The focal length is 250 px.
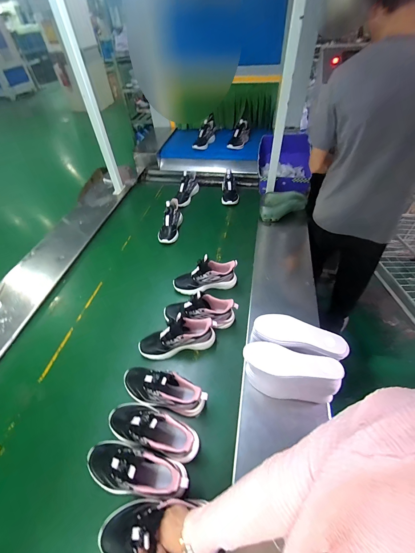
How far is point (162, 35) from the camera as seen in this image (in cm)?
172.8

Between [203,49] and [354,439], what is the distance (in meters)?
2.155

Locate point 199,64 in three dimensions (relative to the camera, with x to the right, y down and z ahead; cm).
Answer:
(-5.6, -144.0, 171.2)

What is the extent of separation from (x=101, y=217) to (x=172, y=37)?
1407mm

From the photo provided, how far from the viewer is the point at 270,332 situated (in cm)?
66.0

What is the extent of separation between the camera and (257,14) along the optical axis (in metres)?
1.378

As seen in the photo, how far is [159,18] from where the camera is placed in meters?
1.643

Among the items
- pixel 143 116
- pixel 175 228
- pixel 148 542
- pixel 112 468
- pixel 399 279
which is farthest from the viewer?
pixel 143 116

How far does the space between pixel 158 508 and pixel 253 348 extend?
385 mm

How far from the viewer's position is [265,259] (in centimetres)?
133.6

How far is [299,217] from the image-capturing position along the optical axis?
1188mm

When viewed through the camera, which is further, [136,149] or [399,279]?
[136,149]

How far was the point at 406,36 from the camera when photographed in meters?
0.670

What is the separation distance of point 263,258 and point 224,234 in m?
0.274

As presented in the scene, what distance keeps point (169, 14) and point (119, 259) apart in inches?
66.01

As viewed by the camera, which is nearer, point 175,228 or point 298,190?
point 175,228

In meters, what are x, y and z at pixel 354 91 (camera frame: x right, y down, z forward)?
(0.433, -0.543, 0.740)

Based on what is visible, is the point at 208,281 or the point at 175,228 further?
the point at 175,228

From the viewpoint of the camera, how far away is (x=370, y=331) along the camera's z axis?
1547 millimetres

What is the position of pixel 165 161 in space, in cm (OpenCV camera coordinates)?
(-27.7, -76.3, 167.6)

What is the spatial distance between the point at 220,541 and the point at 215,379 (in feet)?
1.352

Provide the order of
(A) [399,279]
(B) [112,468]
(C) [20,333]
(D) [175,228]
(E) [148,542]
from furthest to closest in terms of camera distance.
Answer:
(A) [399,279] > (D) [175,228] > (C) [20,333] > (B) [112,468] > (E) [148,542]

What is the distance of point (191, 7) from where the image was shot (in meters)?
1.548
